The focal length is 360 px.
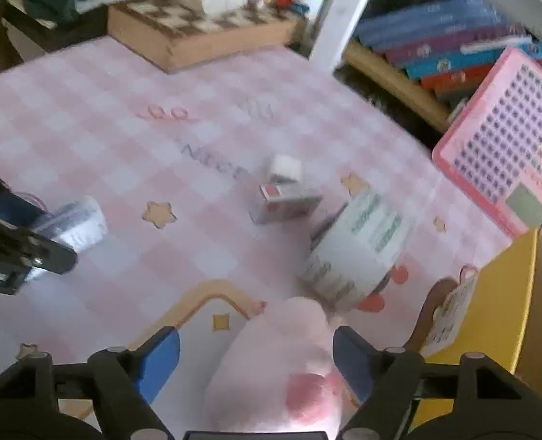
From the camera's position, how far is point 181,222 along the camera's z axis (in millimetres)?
276

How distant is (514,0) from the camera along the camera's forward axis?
0.466 metres

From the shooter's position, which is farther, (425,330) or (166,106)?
(166,106)

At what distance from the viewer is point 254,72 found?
45.7 centimetres

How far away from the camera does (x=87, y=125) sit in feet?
1.016

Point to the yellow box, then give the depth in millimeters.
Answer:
(503, 292), 211 millimeters

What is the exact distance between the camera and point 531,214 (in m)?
0.413

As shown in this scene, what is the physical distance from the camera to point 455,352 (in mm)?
208

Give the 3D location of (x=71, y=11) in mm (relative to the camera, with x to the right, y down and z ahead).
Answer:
(-266, -294, 382)

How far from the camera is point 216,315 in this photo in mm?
239

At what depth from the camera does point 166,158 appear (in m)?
0.313

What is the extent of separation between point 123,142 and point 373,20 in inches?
17.77

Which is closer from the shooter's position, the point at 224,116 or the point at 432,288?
the point at 432,288

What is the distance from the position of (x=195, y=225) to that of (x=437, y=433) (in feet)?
0.806

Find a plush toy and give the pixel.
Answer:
[280, 375]

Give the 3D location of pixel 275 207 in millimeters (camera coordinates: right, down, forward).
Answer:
(3, -10, 287)

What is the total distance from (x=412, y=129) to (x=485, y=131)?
0.418 ft

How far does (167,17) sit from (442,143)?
1.305 feet

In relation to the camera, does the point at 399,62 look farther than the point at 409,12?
Yes
